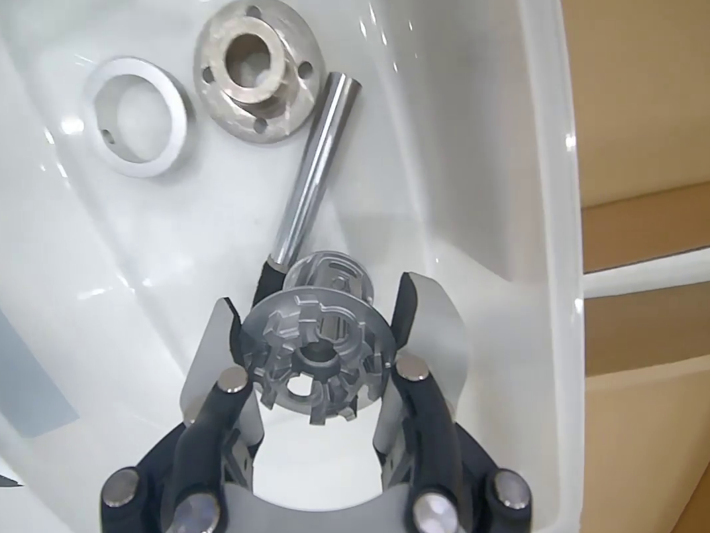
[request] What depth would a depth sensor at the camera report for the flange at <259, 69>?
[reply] 143 mm
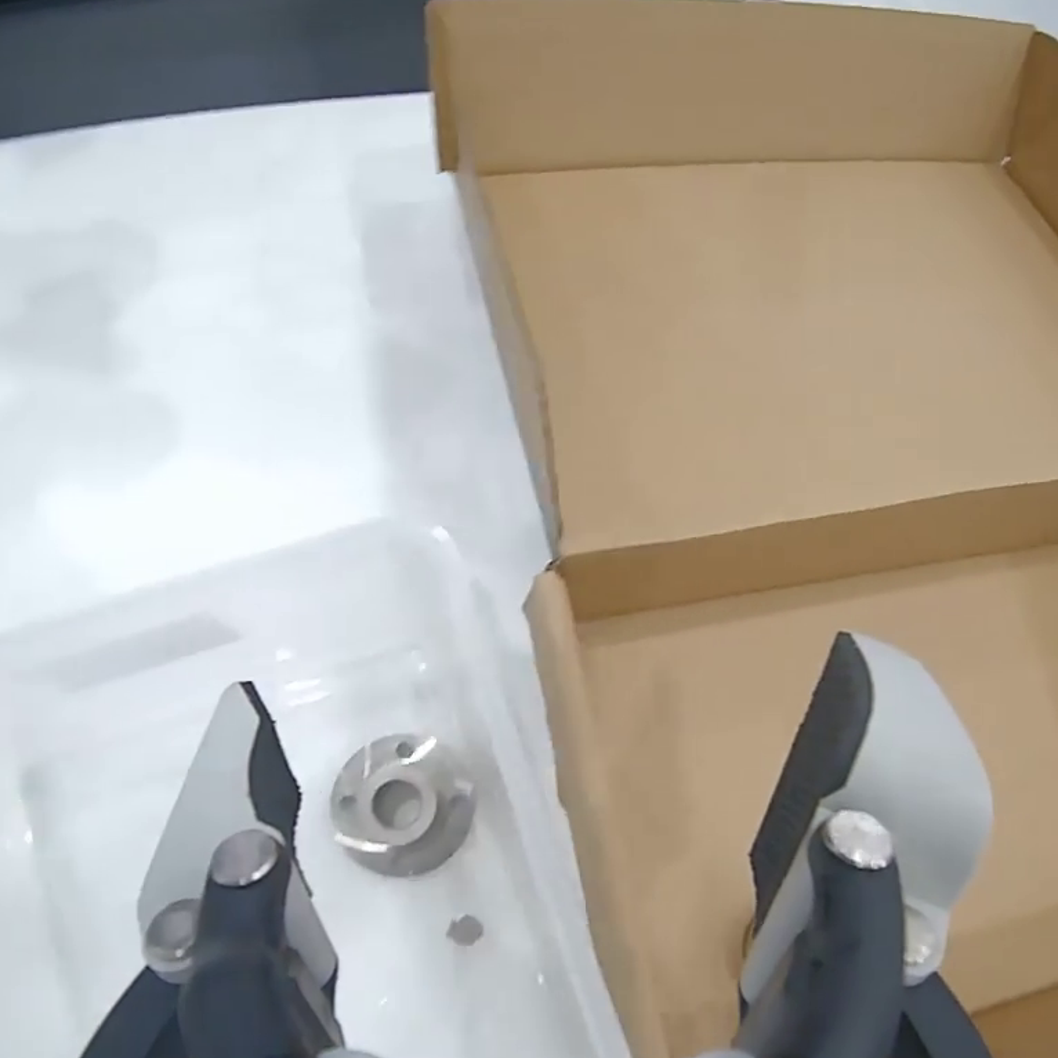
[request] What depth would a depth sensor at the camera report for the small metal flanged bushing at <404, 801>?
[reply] 267 mm
